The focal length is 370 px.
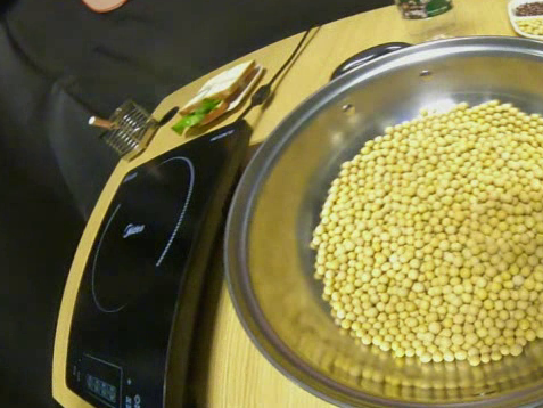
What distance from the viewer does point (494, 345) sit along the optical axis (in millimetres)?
132

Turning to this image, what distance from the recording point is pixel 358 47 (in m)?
0.489

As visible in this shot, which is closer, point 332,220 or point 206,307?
point 332,220

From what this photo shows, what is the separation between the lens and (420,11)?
1.068ft

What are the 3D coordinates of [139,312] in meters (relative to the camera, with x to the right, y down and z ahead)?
(-0.127, 0.096, 0.301)

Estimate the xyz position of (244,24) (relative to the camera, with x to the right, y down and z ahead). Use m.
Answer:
(-0.101, -0.399, 0.666)

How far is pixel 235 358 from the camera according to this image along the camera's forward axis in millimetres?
267

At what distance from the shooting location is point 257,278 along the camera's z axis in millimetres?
205

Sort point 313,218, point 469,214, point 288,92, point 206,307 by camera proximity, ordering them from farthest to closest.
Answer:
point 288,92 > point 206,307 > point 313,218 > point 469,214

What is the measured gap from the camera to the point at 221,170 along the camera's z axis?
352 mm

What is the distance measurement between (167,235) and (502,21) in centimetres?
48.3

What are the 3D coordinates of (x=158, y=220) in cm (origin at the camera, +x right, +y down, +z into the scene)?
(-12.0, 1.4, 37.0)

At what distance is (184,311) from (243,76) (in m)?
0.426

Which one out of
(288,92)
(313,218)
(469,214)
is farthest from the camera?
(288,92)

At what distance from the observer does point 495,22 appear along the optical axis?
0.366 metres

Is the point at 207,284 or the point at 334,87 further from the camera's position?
the point at 207,284

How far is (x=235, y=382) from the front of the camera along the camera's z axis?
255 mm

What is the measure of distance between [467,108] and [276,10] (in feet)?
1.800

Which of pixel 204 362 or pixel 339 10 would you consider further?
pixel 339 10

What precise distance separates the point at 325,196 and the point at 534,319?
0.161 meters

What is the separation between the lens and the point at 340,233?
0.732ft

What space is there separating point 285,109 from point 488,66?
29.2 cm

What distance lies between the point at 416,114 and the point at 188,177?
242mm
